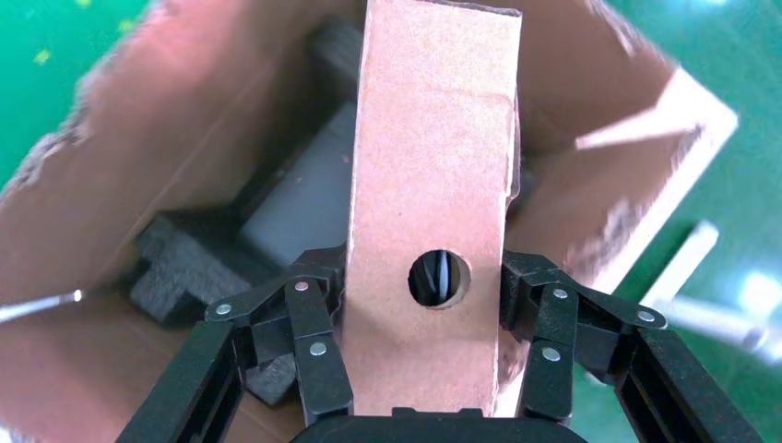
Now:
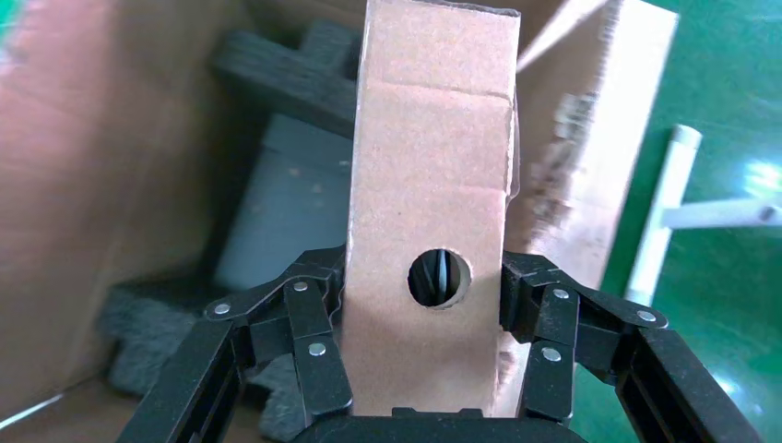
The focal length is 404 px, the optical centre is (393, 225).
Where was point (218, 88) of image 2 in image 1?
[305, 63]
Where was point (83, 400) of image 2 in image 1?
[105, 303]
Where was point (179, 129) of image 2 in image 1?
[261, 92]
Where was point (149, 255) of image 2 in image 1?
[197, 193]
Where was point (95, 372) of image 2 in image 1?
[119, 281]
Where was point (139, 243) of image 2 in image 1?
[193, 181]
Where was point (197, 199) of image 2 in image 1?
[252, 155]
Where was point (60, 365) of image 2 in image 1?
[97, 267]
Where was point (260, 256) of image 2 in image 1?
[289, 222]
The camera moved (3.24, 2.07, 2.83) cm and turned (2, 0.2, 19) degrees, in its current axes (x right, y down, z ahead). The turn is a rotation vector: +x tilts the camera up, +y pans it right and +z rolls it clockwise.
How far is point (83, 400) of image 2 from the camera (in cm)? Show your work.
In image 1: (105, 303)
Lens distortion: small
Corrected for the turn = (105, 303) rotated by (-2, -0.2, -19) degrees = (144, 409)
Disparity in x = 144 - 83 = 61 px
Pixels from centre = 144 - 393 = -249 px
Depth = (focal length * move right - pixels from centre * move ahead) / disparity = (404 * 3.24 - (-249) * 2.83) / 61 = (1308.96 - (-704.67)) / 61 = 2013.63 / 61 = 33.0 cm
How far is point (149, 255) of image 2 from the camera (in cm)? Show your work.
In image 1: (197, 193)
Lens distortion: small
Corrected for the turn = (197, 193) rotated by (-2, -0.2, -19) degrees = (198, 273)
Disparity in x = 198 - 149 = 49 px
Pixels from centre = 198 - 393 = -195 px
Depth = (focal length * move right - pixels from centre * move ahead) / disparity = (404 * 3.24 - (-195) * 2.83) / 49 = (1308.96 - (-551.85)) / 49 = 1860.81 / 49 = 38.0 cm
